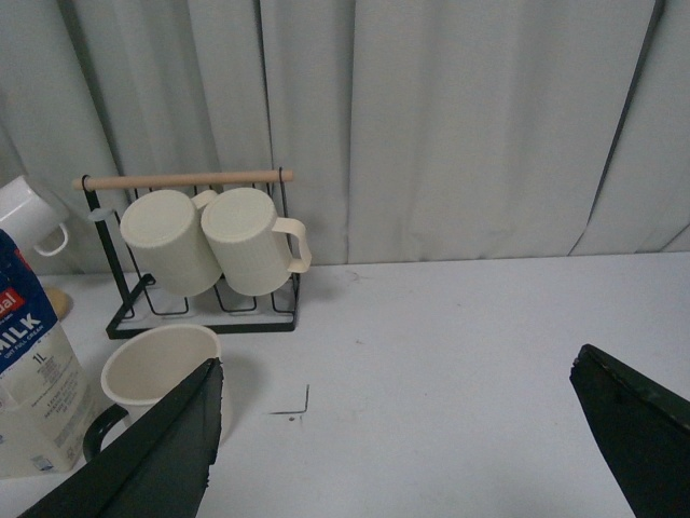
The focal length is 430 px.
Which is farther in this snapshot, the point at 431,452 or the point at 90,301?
the point at 90,301

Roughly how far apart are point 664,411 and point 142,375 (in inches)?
15.24

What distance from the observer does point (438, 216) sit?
586mm

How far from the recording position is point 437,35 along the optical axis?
17.92 inches

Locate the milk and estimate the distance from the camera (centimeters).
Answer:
(32, 357), 31.1 centimeters

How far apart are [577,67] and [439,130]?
0.537 feet

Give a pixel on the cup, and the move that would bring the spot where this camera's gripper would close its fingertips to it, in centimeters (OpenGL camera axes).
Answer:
(163, 368), offset (-17.5, -7.3, -29.1)

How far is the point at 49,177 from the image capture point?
524 millimetres

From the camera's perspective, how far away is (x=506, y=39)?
46.2 cm

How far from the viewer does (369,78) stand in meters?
0.473

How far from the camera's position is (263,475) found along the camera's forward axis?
0.356 metres

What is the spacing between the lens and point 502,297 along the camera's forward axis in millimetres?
563

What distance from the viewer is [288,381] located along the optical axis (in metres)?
0.445

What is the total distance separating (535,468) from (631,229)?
41.6 centimetres

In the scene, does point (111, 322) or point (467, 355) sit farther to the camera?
point (111, 322)

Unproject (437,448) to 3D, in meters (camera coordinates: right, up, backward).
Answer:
(0.080, -0.161, -0.375)

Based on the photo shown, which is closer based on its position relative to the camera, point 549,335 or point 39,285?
point 39,285

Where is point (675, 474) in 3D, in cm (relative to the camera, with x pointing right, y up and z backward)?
(5.4, -3.4, -7.0)

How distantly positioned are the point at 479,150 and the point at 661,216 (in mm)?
290
